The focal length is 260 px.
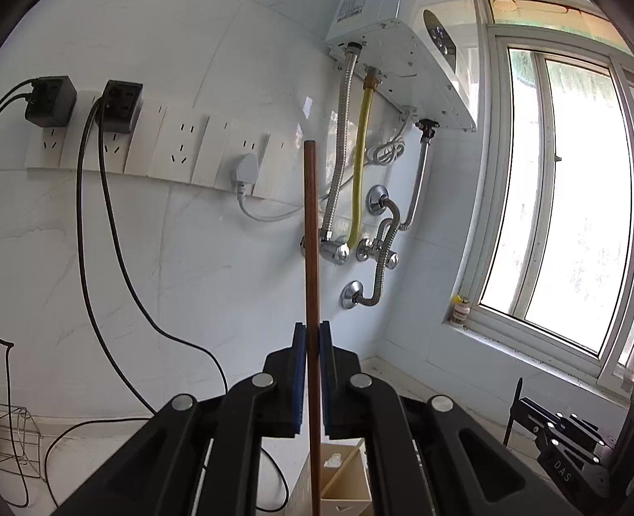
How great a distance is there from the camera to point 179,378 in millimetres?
331

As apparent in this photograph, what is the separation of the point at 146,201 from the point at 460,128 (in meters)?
0.586

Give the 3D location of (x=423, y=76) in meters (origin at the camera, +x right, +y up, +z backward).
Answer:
(0.173, 0.297, -0.316)

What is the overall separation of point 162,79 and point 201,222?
19.4 centimetres

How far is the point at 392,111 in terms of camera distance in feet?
1.546

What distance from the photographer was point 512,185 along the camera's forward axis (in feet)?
1.806

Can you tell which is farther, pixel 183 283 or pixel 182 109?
pixel 183 283

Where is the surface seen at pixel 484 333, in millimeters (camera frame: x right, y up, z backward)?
(446, -193, -556)

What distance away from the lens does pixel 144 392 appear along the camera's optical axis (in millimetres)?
292

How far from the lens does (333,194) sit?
39.7cm

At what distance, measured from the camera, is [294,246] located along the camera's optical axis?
1.351 ft

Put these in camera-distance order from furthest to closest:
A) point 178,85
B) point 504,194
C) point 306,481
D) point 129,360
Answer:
1. point 504,194
2. point 129,360
3. point 178,85
4. point 306,481

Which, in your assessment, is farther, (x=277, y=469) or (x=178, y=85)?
(x=277, y=469)

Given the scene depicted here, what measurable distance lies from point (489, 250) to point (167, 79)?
29.94 inches

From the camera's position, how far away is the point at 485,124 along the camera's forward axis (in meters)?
0.522

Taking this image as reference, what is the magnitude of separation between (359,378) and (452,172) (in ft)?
2.237

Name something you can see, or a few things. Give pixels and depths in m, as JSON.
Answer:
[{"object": "white utensil box", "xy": [347, 487], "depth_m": 0.197}, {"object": "long brown chopstick", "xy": [311, 248], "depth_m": 0.132}]

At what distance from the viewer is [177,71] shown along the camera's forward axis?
214 mm
